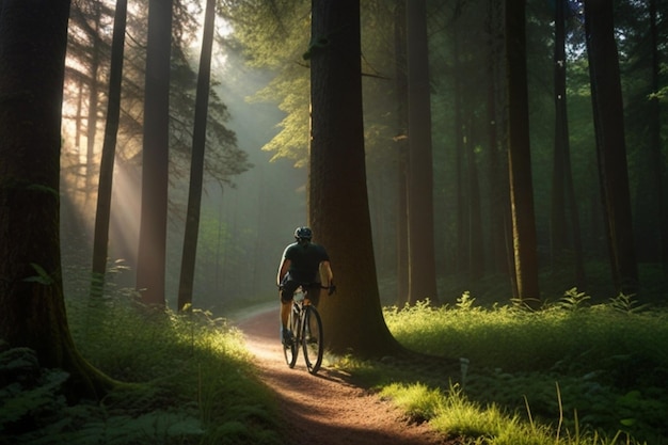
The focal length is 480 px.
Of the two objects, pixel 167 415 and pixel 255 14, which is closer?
pixel 167 415

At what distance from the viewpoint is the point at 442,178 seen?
114ft

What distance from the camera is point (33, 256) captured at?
13.4 feet

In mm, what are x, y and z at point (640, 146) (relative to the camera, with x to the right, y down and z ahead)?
(17286, -4269, 26828)

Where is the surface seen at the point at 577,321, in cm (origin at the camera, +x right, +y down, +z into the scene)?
(396, 161, 774)

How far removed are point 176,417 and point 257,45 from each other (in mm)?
12536

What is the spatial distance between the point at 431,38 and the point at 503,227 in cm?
975

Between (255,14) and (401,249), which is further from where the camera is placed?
(401,249)

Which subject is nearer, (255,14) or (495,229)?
(255,14)

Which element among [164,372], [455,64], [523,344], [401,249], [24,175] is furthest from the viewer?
[455,64]

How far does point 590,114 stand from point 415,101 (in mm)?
23243

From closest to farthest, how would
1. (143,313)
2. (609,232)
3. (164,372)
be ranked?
(164,372)
(143,313)
(609,232)

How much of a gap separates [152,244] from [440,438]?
11.2 m

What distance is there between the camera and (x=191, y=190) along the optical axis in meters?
14.8

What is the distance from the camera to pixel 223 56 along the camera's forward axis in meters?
19.4

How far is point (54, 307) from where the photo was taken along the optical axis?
13.7ft

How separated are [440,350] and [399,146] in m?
10.4

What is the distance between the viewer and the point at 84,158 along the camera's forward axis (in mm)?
26547

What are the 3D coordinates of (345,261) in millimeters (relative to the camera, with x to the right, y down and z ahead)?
(194, 685, 8258)

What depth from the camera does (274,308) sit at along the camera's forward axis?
2764 cm

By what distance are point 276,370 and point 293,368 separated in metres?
0.40

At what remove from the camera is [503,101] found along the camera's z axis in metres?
18.4

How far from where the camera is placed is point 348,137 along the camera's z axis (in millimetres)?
8461
